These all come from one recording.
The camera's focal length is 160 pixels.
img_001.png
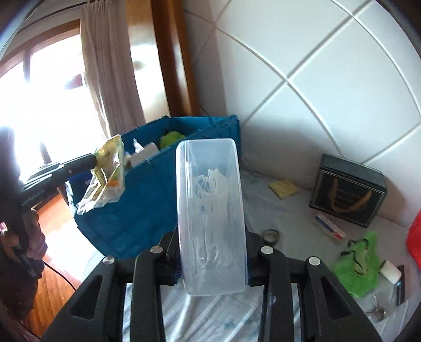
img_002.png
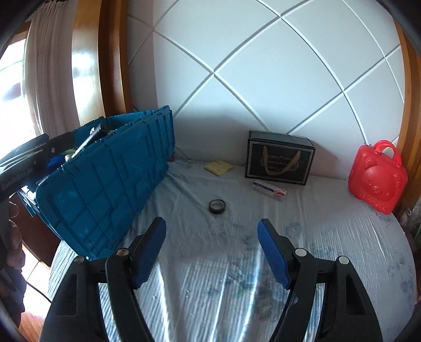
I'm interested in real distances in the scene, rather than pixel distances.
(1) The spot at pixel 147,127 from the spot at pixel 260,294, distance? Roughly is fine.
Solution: 54 cm.
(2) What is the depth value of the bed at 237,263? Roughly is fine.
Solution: 37 cm.
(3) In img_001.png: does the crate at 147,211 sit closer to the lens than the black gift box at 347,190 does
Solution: Yes.
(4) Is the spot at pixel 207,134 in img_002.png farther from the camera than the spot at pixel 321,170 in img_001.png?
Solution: Yes.
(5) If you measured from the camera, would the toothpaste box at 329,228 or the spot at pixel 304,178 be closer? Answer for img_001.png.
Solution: The toothpaste box at 329,228.
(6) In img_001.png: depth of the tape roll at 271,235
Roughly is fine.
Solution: 45 cm.
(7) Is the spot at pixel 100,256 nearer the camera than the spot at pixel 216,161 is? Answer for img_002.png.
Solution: Yes.
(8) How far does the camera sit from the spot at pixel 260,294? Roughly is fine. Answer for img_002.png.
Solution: 29 cm.
